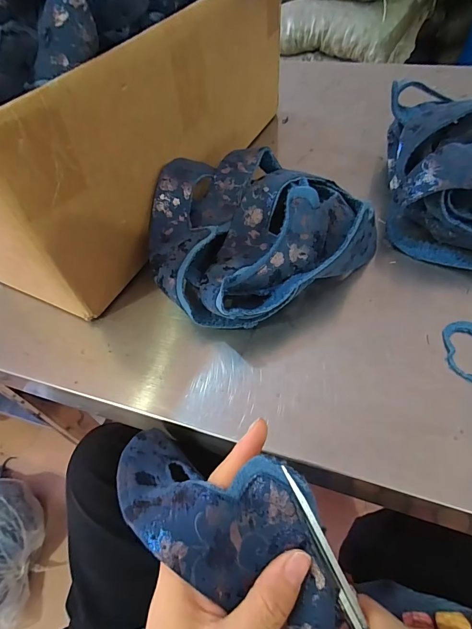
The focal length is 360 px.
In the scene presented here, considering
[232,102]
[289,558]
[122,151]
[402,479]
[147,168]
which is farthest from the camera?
[232,102]

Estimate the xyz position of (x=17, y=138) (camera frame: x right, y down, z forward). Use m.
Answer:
(-0.147, -0.119, 0.241)

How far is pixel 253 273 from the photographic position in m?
0.342

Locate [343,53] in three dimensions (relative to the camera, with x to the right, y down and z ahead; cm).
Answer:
(61.1, -148.2, 203.2)

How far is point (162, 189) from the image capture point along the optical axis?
1.241 ft

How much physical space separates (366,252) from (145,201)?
0.799 feet

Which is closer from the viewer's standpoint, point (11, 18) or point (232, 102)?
point (11, 18)

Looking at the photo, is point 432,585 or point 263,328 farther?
point 432,585

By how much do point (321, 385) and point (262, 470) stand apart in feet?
0.462

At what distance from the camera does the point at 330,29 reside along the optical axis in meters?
2.016

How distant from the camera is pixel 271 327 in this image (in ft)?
1.170

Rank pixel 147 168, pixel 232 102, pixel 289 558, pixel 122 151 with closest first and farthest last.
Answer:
pixel 289 558, pixel 122 151, pixel 147 168, pixel 232 102

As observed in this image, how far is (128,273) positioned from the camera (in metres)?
0.396

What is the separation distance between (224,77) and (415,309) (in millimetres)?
354

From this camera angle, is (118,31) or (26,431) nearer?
(118,31)

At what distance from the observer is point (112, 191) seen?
13.02 inches

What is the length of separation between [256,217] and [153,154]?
130 millimetres

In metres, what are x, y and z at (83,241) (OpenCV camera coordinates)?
(-0.138, -0.066, 0.324)

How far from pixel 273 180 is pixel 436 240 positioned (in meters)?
0.202

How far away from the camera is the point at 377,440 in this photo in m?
0.287

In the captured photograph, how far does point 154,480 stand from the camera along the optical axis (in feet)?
0.756

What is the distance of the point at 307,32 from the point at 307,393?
2484 mm

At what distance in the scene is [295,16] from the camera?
205.9 cm
